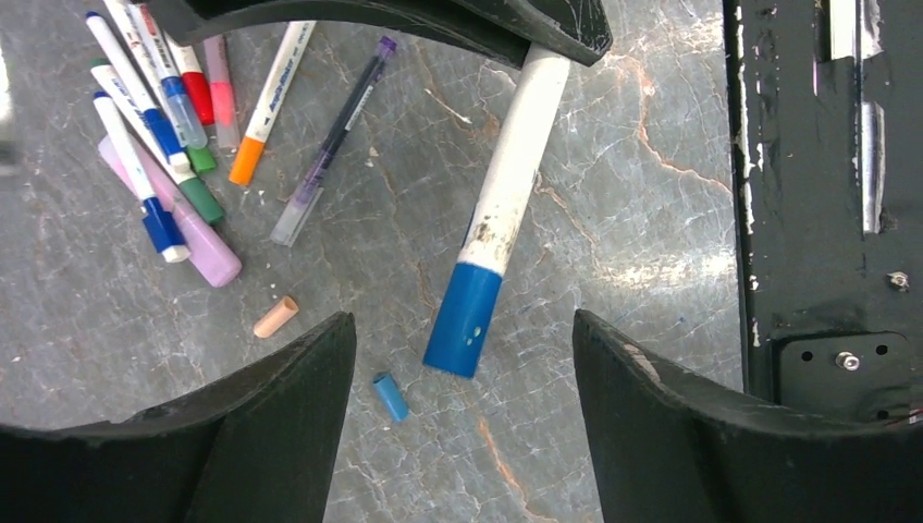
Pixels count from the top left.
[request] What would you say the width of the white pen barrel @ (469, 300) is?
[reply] 1.4 centimetres
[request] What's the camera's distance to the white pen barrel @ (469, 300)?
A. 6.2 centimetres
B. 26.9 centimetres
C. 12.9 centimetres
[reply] C.
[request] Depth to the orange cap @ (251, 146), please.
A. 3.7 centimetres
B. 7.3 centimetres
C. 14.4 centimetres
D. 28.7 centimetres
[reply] D.
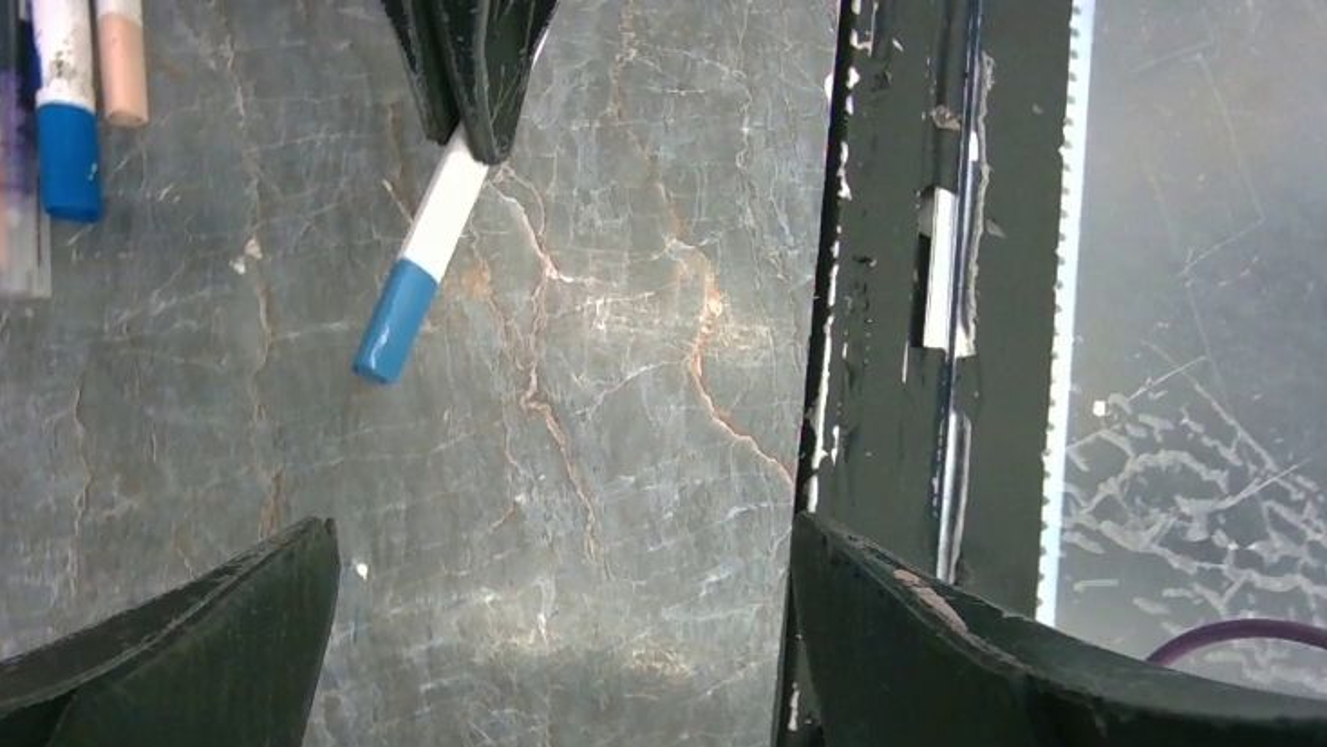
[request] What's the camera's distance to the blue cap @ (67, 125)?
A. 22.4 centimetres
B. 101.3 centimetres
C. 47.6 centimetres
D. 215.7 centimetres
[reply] A.
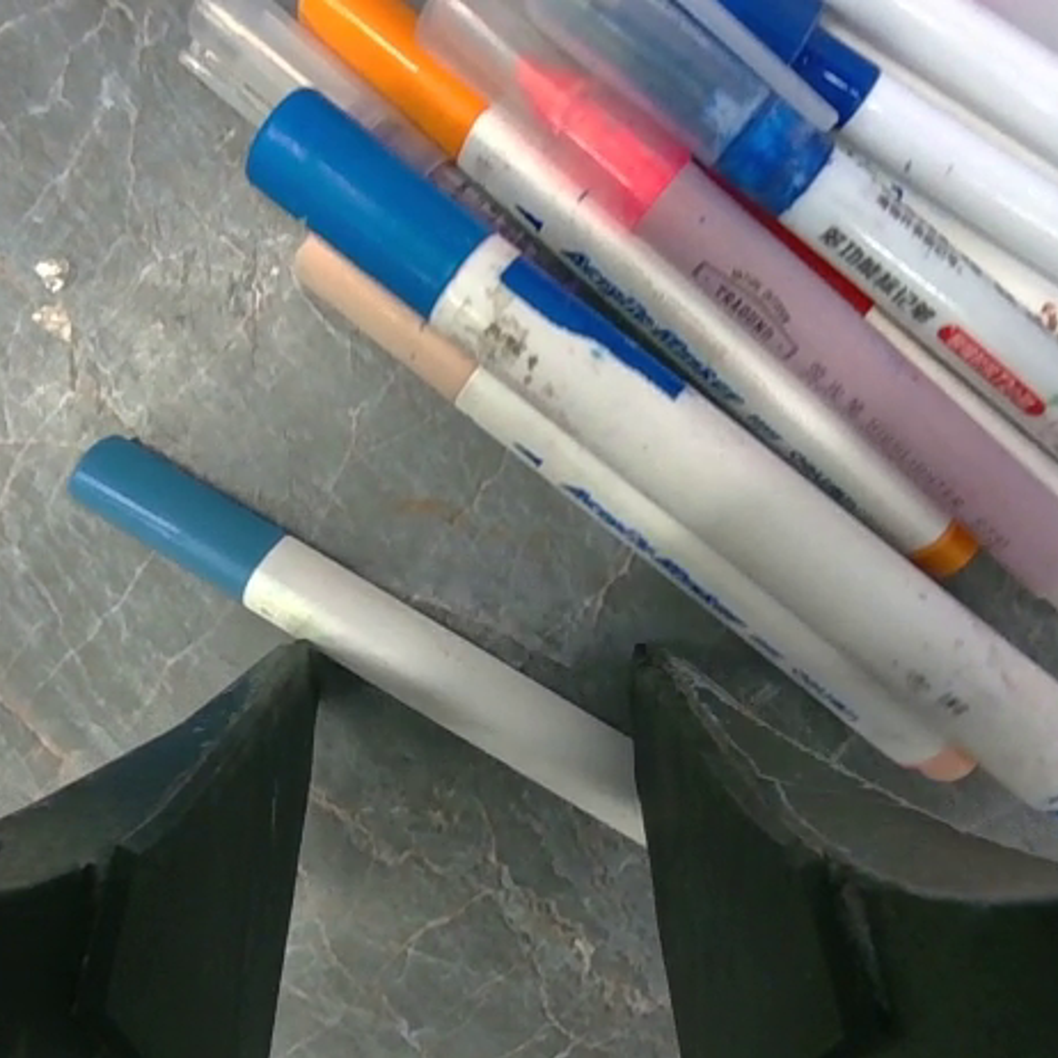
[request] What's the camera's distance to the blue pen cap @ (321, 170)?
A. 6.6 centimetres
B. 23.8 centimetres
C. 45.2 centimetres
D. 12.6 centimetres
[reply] D.
